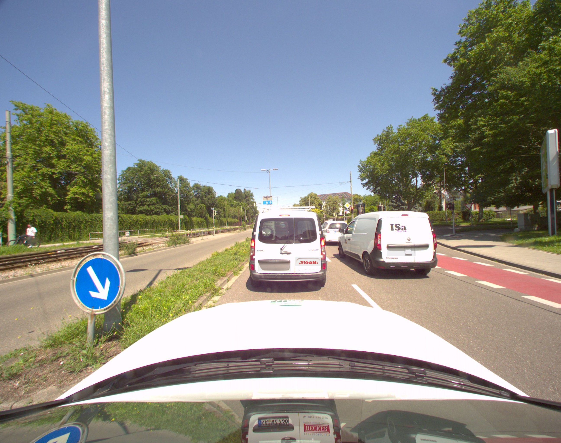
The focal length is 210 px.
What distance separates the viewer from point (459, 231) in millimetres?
21738

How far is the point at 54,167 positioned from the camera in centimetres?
2363

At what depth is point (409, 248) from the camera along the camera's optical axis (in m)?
5.36

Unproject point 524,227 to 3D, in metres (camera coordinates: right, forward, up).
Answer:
(19.39, 16.94, -0.54)

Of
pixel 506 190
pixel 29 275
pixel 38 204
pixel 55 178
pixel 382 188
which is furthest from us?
pixel 382 188

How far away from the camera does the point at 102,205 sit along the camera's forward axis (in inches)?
988

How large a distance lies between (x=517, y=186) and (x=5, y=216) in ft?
126

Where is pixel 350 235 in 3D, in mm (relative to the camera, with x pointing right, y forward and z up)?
(2325, 7399, -521)

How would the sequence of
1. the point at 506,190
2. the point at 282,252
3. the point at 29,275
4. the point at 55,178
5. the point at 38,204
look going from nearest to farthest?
the point at 282,252
the point at 29,275
the point at 506,190
the point at 38,204
the point at 55,178

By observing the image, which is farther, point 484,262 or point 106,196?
point 106,196

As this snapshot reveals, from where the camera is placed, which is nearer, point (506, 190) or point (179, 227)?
point (506, 190)

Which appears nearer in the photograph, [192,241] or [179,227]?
[192,241]

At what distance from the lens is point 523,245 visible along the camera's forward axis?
9.82 meters

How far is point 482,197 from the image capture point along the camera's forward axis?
19.2 meters

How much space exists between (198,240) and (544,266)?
21133 mm

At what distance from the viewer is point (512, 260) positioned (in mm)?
7065

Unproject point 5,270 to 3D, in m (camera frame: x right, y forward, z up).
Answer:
(-10.81, 8.14, -1.90)

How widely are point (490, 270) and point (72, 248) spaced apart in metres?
24.2

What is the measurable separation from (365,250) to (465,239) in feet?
42.2

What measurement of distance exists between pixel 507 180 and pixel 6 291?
26475 millimetres

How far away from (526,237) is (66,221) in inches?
1430

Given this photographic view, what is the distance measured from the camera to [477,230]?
2116 cm

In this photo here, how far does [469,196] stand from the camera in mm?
21144
